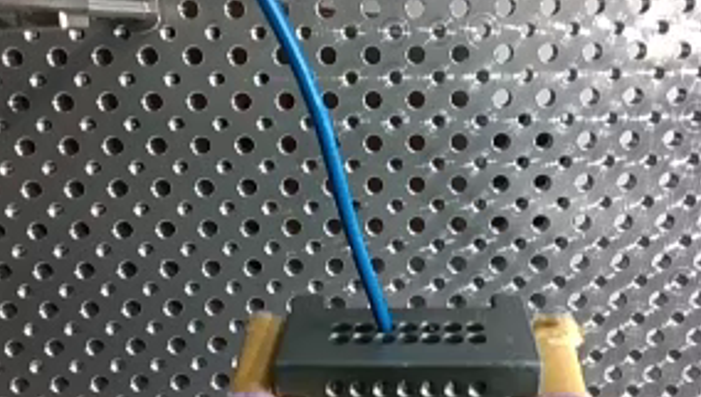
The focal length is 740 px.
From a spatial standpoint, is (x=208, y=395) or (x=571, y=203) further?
(x=208, y=395)

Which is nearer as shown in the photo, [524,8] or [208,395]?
[524,8]

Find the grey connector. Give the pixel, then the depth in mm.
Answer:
(406, 353), 113 mm

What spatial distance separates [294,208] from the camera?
1.171 feet

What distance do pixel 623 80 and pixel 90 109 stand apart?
24.4 centimetres

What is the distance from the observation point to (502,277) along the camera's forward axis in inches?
14.19

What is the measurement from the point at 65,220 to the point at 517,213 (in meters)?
0.215

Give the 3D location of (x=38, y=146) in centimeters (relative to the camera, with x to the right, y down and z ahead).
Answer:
(-14.3, -2.3, 35.5)

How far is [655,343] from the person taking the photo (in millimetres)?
366

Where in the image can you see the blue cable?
[331,149]

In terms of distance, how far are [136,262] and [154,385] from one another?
6.6 cm

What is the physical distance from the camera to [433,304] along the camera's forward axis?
352mm

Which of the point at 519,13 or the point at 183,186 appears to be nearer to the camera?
the point at 519,13

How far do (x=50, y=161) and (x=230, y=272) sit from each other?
96 millimetres

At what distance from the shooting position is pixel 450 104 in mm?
343

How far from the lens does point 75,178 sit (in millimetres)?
358

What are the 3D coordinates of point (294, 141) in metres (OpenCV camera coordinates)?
(-0.026, -0.027, 0.356)

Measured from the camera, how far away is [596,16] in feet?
1.088

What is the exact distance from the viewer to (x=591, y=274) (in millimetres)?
358
